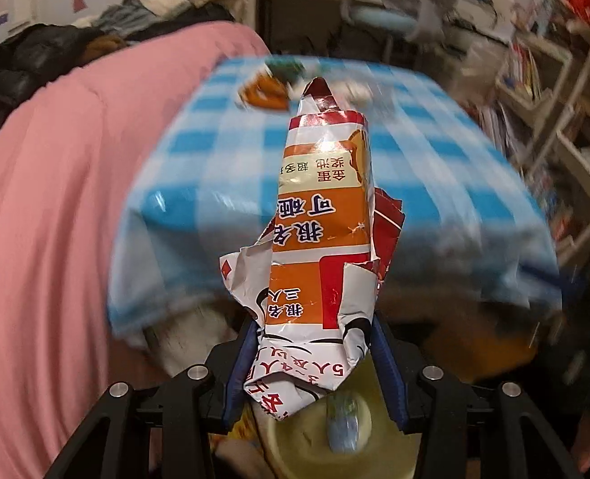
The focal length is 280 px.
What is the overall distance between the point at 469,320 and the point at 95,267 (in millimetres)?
489

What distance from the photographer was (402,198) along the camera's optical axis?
0.807ft

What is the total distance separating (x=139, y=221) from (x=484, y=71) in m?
1.224

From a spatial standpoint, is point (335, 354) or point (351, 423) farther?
point (351, 423)

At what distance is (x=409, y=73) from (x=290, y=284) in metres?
0.655

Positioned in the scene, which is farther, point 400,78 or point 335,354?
point 400,78

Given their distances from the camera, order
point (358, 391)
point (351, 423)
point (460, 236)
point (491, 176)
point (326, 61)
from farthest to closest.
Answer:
point (326, 61), point (358, 391), point (351, 423), point (491, 176), point (460, 236)

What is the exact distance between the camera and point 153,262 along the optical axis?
23.7cm

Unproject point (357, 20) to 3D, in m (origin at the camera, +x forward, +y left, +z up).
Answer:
(0.835, -0.229, 0.880)

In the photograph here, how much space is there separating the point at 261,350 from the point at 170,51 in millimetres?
620

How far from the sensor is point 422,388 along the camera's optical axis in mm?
66

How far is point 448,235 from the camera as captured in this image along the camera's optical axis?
9.27 inches

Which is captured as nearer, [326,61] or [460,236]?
[460,236]

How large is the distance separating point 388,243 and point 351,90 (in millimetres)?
262

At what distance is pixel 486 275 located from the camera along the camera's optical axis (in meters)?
0.272

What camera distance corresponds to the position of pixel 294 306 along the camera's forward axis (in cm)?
10.7

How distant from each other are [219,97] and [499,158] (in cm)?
43.7

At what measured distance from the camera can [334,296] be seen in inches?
4.17

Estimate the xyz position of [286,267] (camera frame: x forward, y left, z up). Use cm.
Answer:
(11.4, 0.4, -1.2)

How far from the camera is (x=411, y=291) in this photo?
30.0 cm

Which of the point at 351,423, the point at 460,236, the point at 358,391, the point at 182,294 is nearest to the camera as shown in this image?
the point at 460,236

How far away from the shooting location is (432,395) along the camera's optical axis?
62 millimetres

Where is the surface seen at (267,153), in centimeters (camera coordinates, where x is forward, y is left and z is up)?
(28.3, 3.0, 9.1)
